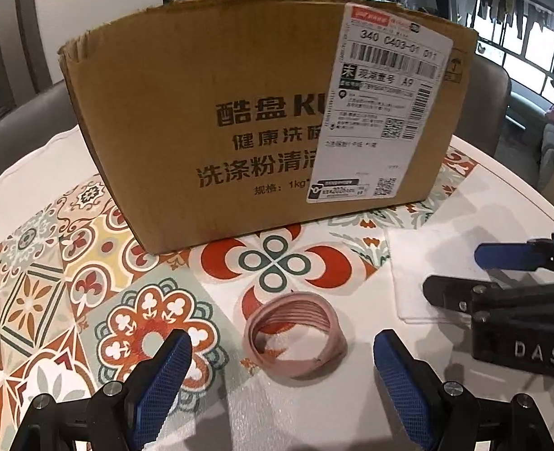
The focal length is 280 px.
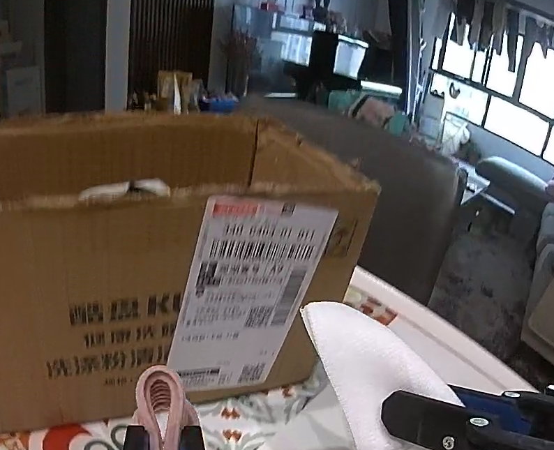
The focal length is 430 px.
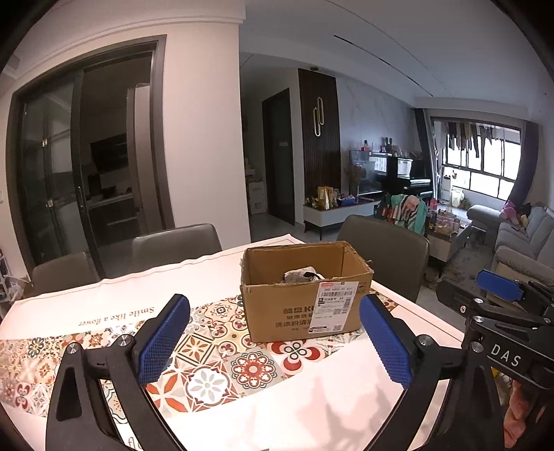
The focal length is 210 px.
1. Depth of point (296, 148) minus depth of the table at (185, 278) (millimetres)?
2032 mm
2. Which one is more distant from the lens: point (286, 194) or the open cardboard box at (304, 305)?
point (286, 194)
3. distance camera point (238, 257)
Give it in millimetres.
738 mm
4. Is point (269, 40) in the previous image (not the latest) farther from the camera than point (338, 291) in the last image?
yes
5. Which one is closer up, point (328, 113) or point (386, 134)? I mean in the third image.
point (328, 113)
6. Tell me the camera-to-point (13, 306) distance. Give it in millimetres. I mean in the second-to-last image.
155 mm
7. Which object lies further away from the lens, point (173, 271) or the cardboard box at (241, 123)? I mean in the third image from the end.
point (173, 271)
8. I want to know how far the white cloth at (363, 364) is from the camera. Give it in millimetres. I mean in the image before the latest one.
169 mm
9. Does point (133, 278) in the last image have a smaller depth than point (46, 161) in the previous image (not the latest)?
no
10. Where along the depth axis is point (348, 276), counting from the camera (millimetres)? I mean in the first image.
162 mm
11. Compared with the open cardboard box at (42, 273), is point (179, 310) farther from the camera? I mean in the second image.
yes
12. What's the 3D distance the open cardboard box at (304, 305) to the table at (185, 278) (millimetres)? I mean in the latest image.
429 mm
